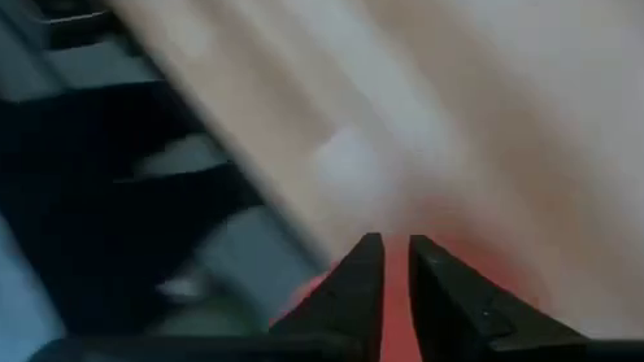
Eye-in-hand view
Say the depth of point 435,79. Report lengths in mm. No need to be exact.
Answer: 219
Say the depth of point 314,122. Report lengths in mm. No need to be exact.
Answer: 275
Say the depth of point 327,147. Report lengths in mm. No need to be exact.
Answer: 279
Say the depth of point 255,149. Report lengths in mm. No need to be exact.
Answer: 317
